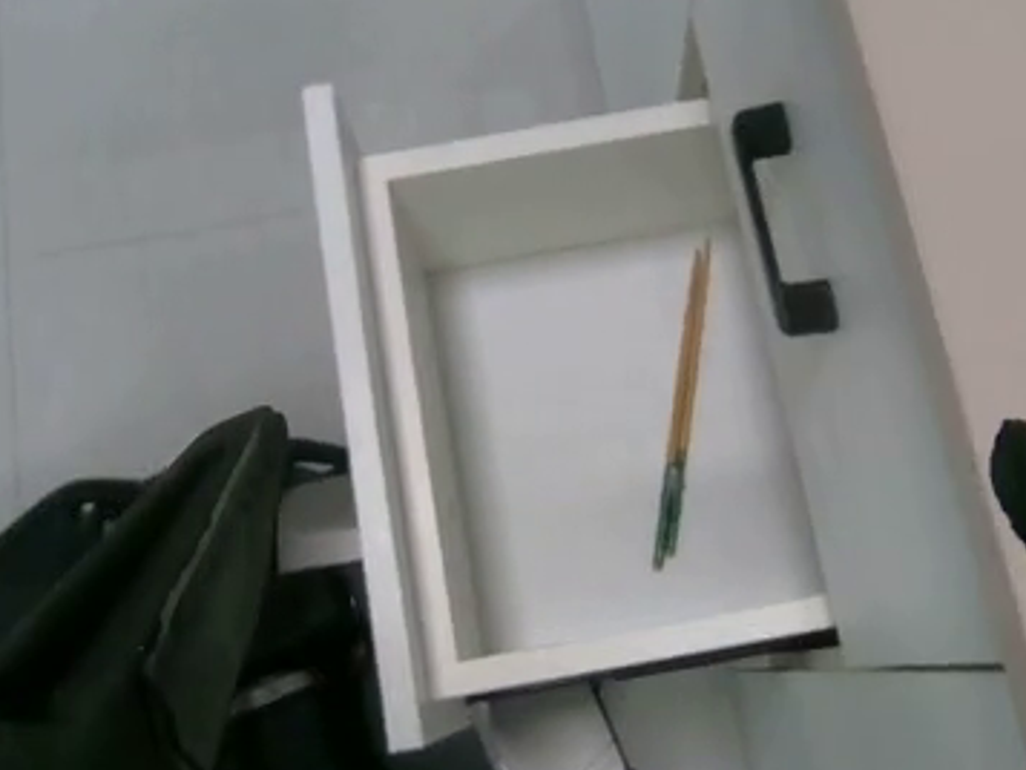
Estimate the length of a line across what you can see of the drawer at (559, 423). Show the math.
Real size ≈ 32.4 cm
Edges: (501, 135), (609, 671)
Size in the image = √((609 − 501)² + (671 − 135)²) = 547 px
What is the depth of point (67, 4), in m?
1.261
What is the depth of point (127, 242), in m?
1.186
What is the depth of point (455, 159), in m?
0.570
